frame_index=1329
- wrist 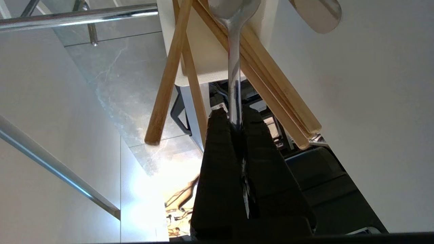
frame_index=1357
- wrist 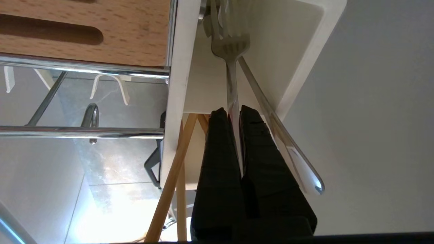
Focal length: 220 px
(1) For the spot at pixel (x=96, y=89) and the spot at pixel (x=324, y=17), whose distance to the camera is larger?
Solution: That's the spot at pixel (x=96, y=89).
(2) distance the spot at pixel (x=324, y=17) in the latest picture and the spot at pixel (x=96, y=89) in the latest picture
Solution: It comes to 30.3 inches.
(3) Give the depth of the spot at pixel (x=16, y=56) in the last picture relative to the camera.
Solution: Maybe 4.4 inches.
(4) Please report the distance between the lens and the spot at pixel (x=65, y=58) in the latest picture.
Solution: It's roughly 4.7 inches from the lens.
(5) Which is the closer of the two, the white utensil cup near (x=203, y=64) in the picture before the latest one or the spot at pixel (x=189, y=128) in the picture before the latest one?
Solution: Pretty sure it's the white utensil cup near (x=203, y=64) in the picture before the latest one.
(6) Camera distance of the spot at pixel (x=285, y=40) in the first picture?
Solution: Close to 7.9 inches.
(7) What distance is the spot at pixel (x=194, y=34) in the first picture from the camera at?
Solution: Somewhere near 6.8 inches.
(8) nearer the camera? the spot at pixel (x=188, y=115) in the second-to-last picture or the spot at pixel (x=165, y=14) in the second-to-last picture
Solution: The spot at pixel (x=165, y=14) in the second-to-last picture is nearer.
